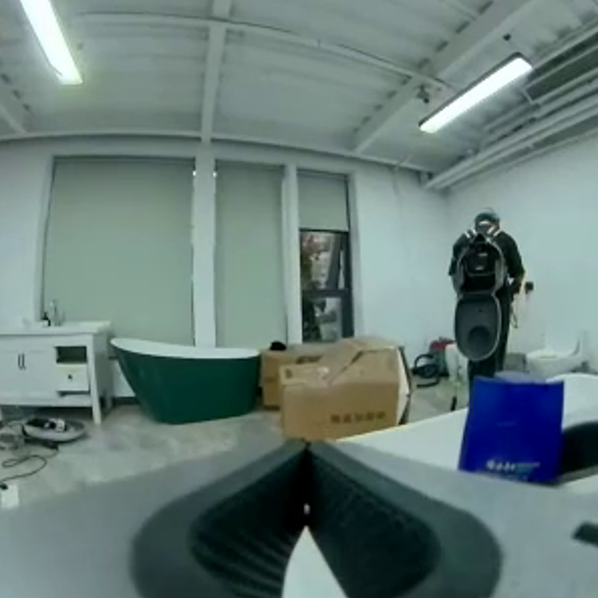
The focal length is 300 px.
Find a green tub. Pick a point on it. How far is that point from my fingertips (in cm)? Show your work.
Where the fingertips would meet: pixel (328, 430), depth ~ 11.0 cm
Green tub: pixel (180, 385), depth ~ 220.9 cm
Forward = object depth - fingertip depth = 220.9 - 11.0 = 209.9 cm
Right of the fingertips ~ -100.5 cm
Down from the fingertips ~ 68.2 cm
Straight-line distance = sqrt(forward**2 + right**2 + down**2) = sqrt(209.9**2 + (-100.5)**2 + 68.2**2) = 242.5 cm
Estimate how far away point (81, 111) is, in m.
2.35
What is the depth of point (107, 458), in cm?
158.6
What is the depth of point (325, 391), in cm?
180.1
